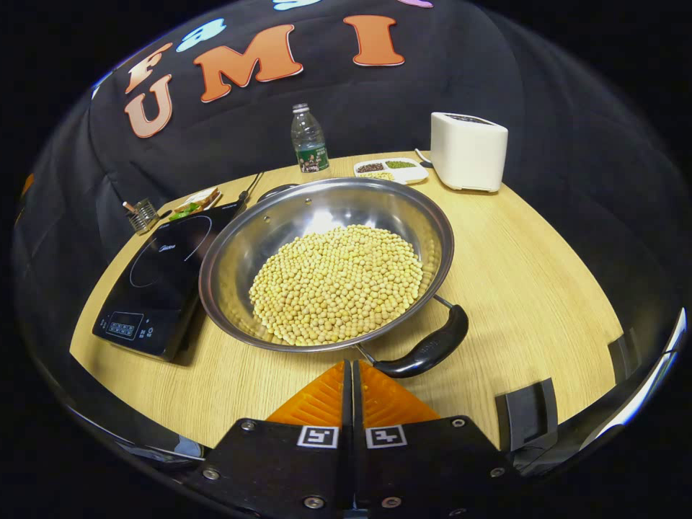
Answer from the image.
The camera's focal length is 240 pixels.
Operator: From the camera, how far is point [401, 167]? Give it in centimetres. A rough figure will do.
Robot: 48 centimeters
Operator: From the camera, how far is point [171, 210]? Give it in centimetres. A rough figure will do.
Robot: 60 centimeters
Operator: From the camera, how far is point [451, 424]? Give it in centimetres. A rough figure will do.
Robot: 6 centimeters
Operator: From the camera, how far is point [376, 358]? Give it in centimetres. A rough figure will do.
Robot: 18 centimeters
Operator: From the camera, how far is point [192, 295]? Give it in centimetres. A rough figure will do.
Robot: 23 centimeters
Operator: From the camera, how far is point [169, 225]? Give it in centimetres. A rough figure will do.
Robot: 39 centimeters
